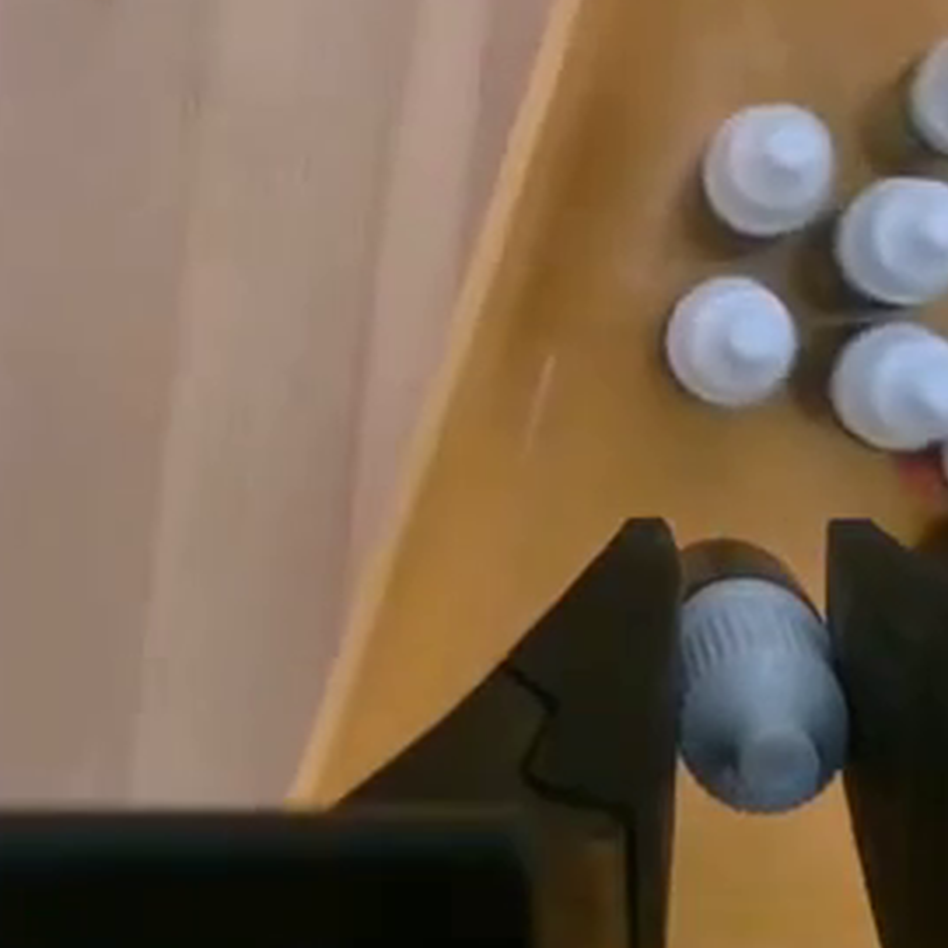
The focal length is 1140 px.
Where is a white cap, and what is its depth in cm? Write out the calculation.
Location: (911, 236)
Endpoints: (909, 180), (909, 302)
Size in the image = 302 − 180 = 122 px
True size ≈ 1.7 cm
Depth = focal length × true size / size in the image = 1140 × 1.7 / 122 = 15.9 cm
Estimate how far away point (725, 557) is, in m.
0.106
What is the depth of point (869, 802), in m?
0.086
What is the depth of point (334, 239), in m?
0.185
